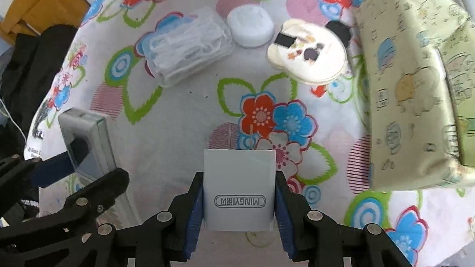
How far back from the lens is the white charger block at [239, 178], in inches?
4.0

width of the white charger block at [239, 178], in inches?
1.5

